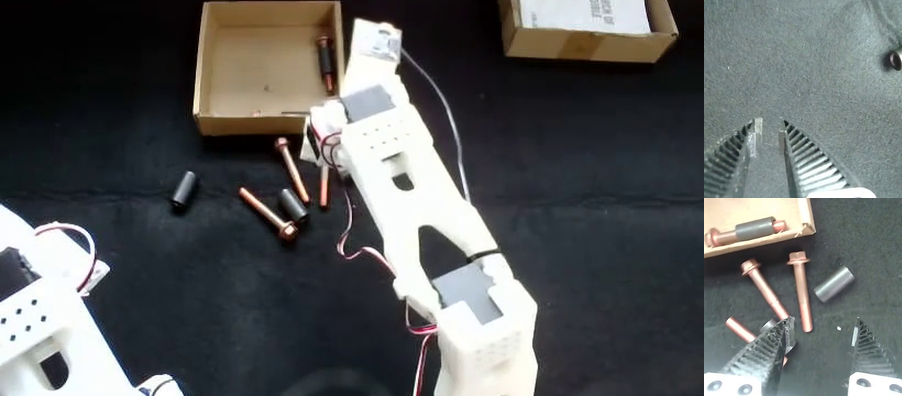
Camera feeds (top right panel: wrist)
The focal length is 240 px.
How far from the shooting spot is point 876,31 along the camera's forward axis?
0.664 feet

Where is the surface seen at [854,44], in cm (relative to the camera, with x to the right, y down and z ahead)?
(4.1, -4.5, 20.1)

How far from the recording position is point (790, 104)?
20.2 centimetres

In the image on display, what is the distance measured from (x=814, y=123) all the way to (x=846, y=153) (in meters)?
0.040

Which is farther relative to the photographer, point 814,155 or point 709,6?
point 709,6

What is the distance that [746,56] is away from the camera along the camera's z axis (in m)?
0.188

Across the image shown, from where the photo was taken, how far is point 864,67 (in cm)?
20.6

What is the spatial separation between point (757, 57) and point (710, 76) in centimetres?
4.0

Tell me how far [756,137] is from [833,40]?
0.112 metres

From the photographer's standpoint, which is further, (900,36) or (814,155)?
(900,36)

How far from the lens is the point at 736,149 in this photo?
0.103 m

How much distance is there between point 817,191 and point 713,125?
0.445ft

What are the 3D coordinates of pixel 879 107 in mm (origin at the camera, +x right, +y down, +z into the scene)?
(65, 7, 216)

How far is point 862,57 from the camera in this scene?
0.204 meters

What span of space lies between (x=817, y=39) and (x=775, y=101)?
0.198ft

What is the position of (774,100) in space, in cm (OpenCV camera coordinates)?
(-2.3, 0.1, 19.9)

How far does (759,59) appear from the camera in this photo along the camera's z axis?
19.0 centimetres

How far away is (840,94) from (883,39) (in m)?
0.056

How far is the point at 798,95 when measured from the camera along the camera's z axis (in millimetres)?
201

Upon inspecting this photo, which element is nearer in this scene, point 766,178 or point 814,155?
point 814,155

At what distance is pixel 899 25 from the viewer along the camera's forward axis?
20.5cm
